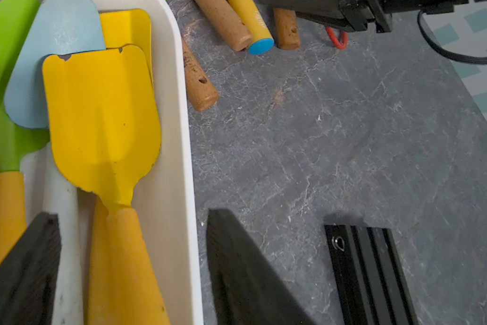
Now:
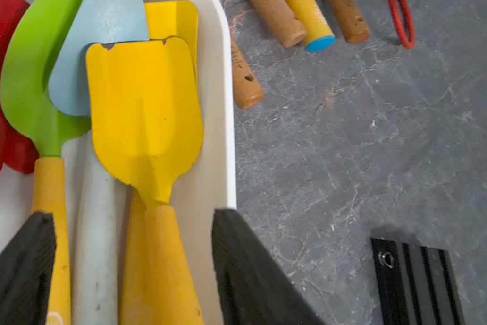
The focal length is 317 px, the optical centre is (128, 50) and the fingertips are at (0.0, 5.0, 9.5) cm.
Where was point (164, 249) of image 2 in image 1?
[126, 250]
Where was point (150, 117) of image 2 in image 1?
[110, 124]
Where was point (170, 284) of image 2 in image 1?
[133, 285]
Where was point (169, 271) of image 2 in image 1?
[131, 272]
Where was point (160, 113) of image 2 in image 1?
[119, 119]
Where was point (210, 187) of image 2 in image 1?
[169, 188]
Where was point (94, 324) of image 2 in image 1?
out of view
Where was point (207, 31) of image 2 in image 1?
[160, 38]
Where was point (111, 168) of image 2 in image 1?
[72, 177]
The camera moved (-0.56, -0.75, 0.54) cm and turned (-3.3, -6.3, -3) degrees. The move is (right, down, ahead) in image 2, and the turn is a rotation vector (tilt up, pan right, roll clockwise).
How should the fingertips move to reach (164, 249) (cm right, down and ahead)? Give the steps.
Same point in image 1: (126, 250)
Lens distortion: small
With the camera's turn undone = (126, 250) rotated by (3.3, 6.3, 3) degrees = (151, 227)
Shift in y = 227 - 249 = -22 px
Pixels from centre = 227 - 50 = 177 px
Depth = (focal length · move down - pixels from centre · move ahead) / shift = (317 · (-0.75) - 177 · 0.54) / (-22) = (-237.75 - 95.58) / (-22) = -333.33 / (-22) = 15.2 cm
Right of the camera ≈ 1.7 cm
Down from the camera ≈ 8.9 cm
Offset = (right, down, depth) - fingertips = (1.7, 8.9, 15.2) - (0.0, 5.0, 9.5) = (1.7, 3.9, 5.7) cm
If I closed now, would that point be between the fingertips? no
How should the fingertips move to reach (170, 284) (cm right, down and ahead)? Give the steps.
Same point in image 1: (133, 285)
Lens distortion: small
With the camera's turn undone = (133, 285) rotated by (3.3, 6.3, 3) degrees = (156, 260)
Shift in y = 260 - 284 = -24 px
Pixels from centre = 260 - 50 = 210 px
Depth = (focal length · move down - pixels from centre · move ahead) / shift = (317 · (-0.75) - 210 · 0.54) / (-24) = (-237.75 - 113.4) / (-24) = -351.15 / (-24) = 14.6 cm
Right of the camera ≈ 1.9 cm
Down from the camera ≈ 10.1 cm
Offset = (right, down, depth) - fingertips = (1.9, 10.1, 14.6) - (0.0, 5.0, 9.5) = (1.9, 5.1, 5.1) cm
If I closed now, would that point be between the fingertips? no
